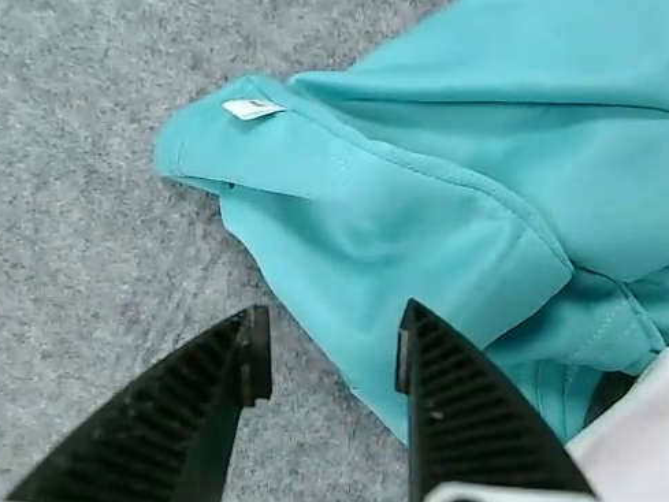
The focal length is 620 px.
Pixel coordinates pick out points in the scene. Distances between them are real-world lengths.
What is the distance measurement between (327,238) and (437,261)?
3.3cm

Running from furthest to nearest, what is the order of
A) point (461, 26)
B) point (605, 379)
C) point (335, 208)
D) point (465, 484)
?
point (605, 379)
point (461, 26)
point (335, 208)
point (465, 484)

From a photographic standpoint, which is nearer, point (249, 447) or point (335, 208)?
point (335, 208)

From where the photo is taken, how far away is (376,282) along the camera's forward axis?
190 mm

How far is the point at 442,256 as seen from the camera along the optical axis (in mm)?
181

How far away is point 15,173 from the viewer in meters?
0.235

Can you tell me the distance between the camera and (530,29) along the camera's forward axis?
193 millimetres

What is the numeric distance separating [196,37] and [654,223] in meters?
0.175

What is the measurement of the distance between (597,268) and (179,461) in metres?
0.143

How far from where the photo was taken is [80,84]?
238mm

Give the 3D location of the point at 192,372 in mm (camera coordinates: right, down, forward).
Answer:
(-25, 21, 108)

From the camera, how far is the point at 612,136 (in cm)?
18.7

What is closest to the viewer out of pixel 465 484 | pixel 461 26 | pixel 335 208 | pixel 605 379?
pixel 465 484

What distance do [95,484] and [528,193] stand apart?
14.3cm

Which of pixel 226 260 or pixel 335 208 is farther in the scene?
pixel 226 260

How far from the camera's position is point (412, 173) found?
0.167 meters

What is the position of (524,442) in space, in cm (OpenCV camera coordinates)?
(2.7, 2.8, 9.4)

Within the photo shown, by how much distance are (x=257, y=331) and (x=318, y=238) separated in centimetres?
7.2

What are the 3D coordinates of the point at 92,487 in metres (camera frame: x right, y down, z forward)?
(-0.032, 0.031, 0.083)

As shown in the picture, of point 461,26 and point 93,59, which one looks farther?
point 93,59

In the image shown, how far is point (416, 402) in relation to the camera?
10.3 centimetres

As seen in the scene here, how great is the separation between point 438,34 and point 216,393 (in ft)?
0.478

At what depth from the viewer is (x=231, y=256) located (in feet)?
0.807
